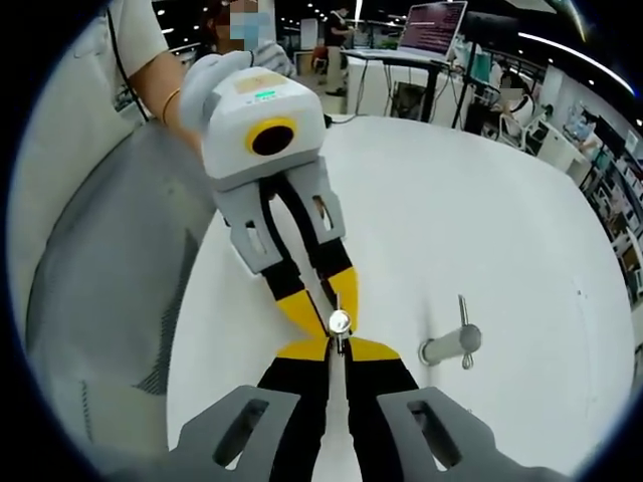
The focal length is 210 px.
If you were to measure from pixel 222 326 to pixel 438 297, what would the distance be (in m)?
0.208

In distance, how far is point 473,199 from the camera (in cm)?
27.2

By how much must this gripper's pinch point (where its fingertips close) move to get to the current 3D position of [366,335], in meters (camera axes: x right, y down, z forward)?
(0.025, 0.016, 0.042)

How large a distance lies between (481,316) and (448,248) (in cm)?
8.8

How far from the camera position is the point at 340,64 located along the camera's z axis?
8.056 ft

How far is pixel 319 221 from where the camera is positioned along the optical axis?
5.64 inches

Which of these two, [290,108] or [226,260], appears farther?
[226,260]

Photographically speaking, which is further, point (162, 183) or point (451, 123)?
point (451, 123)

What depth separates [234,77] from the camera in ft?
0.262

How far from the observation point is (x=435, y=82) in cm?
53.3

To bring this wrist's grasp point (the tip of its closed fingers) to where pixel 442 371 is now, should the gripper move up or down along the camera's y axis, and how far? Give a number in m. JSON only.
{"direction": "down", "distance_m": 0.049}

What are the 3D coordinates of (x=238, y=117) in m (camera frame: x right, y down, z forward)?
(-0.041, -0.056, 0.075)

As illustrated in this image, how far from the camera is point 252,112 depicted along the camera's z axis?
0.076 metres

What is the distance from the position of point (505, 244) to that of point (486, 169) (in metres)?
0.204

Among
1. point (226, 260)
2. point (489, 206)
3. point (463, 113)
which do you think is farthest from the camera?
point (463, 113)

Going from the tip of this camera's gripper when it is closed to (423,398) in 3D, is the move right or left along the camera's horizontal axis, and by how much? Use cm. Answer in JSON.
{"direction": "right", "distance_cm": 2.6}

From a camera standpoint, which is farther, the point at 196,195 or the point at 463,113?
the point at 463,113

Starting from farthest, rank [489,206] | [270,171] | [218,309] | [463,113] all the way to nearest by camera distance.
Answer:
[463,113], [489,206], [218,309], [270,171]

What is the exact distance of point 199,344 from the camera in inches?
6.09

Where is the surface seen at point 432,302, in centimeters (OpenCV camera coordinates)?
(9.6, 5.6, 18.3)

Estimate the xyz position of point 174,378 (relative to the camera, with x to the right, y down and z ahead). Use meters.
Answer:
(-0.152, 0.129, 0.130)

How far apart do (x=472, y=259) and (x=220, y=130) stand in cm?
26.2

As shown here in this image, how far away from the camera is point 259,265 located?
128mm

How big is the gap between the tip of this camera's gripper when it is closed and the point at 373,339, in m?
0.054

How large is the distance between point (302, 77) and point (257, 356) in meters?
5.103

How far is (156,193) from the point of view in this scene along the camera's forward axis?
0.180 m

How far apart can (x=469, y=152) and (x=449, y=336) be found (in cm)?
42.8
